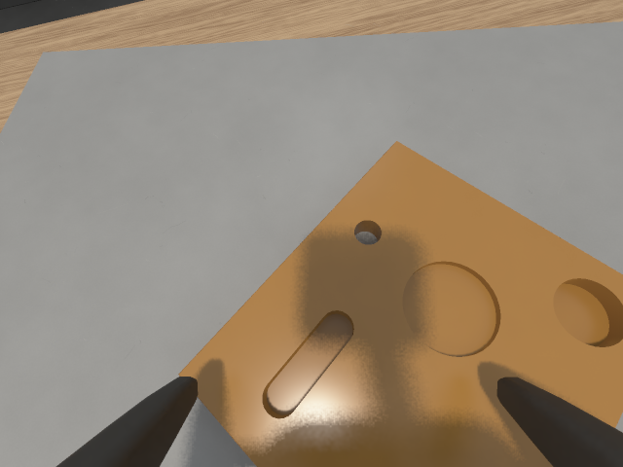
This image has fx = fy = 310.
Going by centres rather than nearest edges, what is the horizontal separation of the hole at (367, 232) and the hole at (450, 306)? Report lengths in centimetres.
5.2 centimetres.
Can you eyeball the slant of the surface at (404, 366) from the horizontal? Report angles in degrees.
0 degrees.
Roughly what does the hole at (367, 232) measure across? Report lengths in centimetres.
1.4 centimetres.
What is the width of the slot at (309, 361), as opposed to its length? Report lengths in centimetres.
1.6 centimetres.
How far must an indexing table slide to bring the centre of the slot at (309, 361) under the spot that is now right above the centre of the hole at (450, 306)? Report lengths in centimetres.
6.9 centimetres.
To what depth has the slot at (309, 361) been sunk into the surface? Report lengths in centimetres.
1.0 centimetres.
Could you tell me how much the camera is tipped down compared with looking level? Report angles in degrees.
66 degrees.
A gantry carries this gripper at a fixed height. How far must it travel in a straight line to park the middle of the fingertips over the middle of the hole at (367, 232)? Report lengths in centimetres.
7.3 centimetres.
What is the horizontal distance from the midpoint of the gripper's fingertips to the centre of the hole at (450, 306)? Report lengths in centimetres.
6.0 centimetres.
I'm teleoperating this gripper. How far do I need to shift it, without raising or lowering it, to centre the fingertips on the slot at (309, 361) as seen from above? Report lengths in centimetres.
1.8 centimetres.
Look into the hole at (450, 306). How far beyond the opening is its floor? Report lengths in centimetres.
0.4 centimetres.
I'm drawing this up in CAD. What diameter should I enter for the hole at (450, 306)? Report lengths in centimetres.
4.4 centimetres.
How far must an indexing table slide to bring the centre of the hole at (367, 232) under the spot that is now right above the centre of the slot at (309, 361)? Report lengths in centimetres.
6.9 centimetres.
